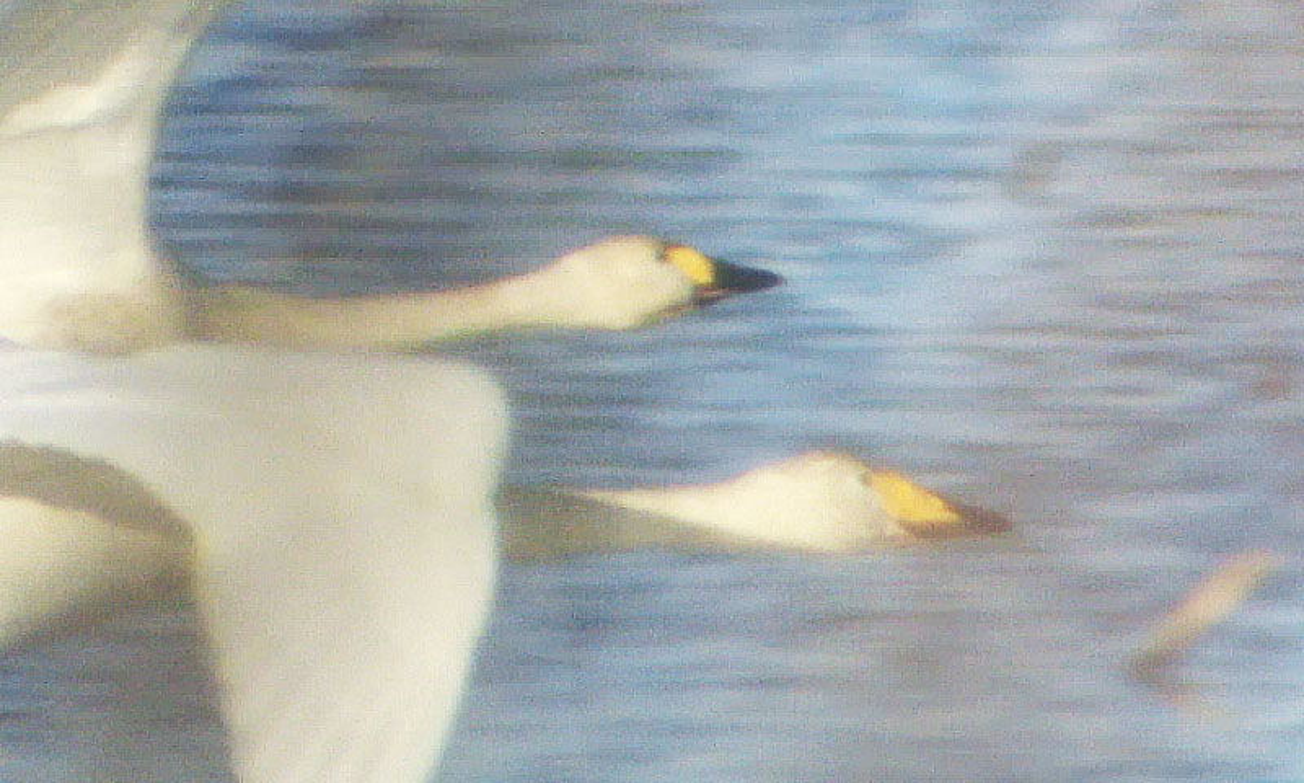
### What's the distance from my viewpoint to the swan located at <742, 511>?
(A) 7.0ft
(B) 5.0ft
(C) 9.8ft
(A) 7.0ft

